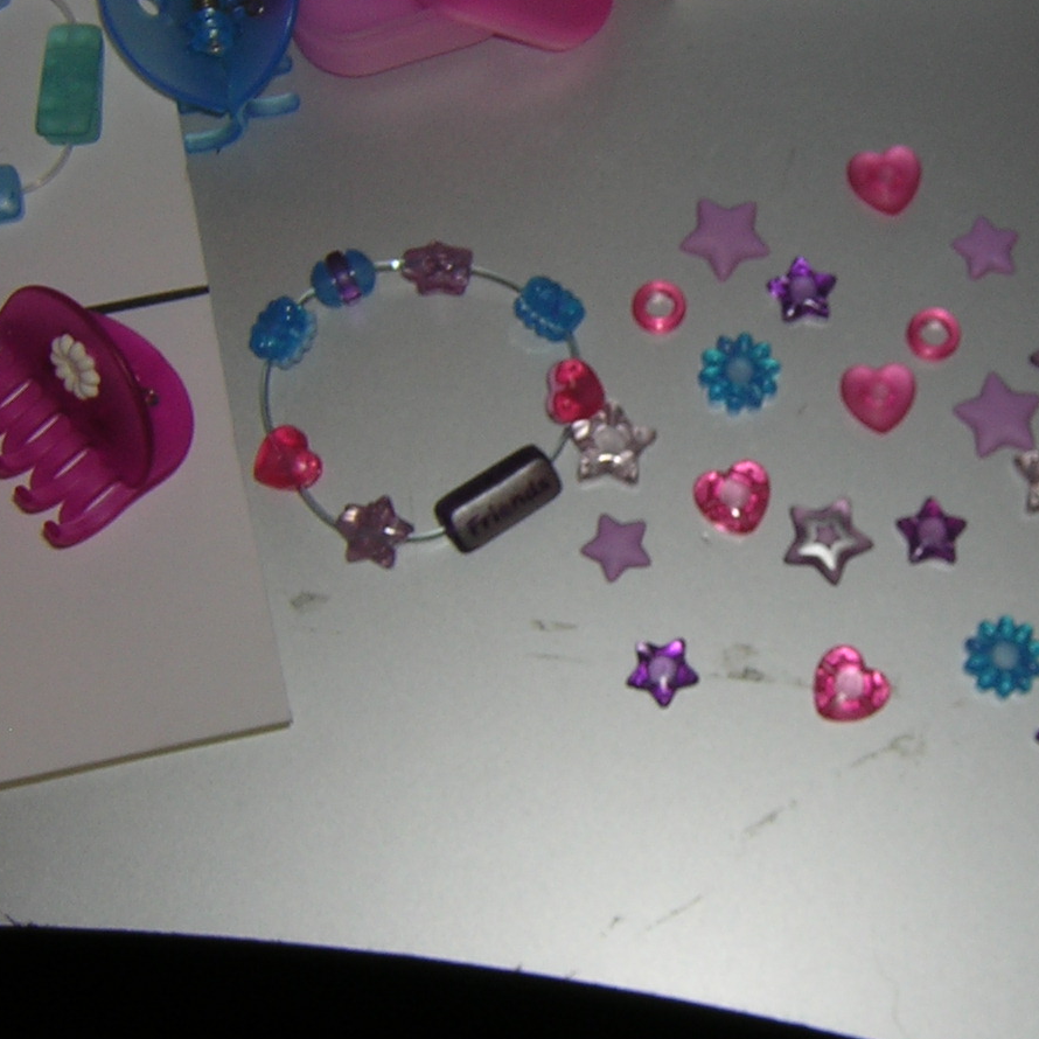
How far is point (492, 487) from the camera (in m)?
0.456
